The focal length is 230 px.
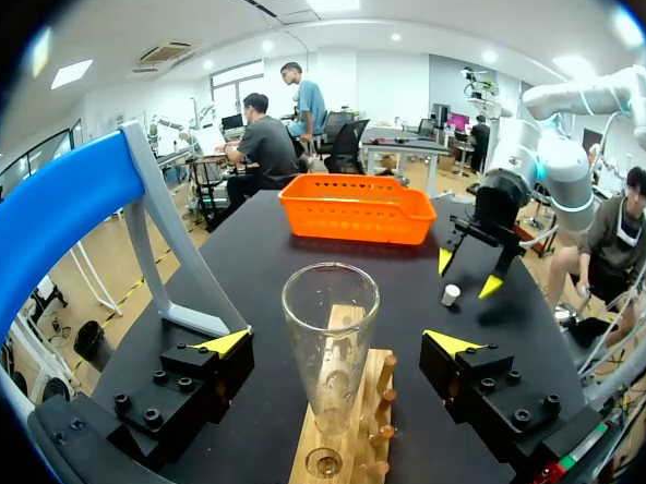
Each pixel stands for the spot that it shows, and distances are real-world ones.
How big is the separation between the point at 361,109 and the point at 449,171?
228.1 centimetres

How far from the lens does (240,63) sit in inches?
165.79

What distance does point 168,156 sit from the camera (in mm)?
2560

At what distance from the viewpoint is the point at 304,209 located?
0.422 metres

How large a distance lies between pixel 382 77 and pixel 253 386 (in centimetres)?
542.1

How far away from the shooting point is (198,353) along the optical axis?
0.214ft

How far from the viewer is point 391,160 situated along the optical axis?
3.541 m

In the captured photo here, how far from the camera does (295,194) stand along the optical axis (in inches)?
19.68

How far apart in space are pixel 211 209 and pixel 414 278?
244.2 centimetres

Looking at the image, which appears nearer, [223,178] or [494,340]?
[494,340]

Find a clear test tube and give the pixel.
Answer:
(330, 342)

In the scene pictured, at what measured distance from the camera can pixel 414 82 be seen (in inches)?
151.94

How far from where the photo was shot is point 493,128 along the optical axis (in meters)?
1.578

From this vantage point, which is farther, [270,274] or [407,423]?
[270,274]

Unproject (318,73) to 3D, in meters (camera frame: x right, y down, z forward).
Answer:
(-0.161, -3.672, 4.068)

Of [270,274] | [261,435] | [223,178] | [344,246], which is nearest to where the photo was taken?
[261,435]

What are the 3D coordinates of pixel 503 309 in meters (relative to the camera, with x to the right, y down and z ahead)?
(0.280, 0.103, 0.269)

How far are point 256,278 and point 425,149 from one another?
1613 millimetres
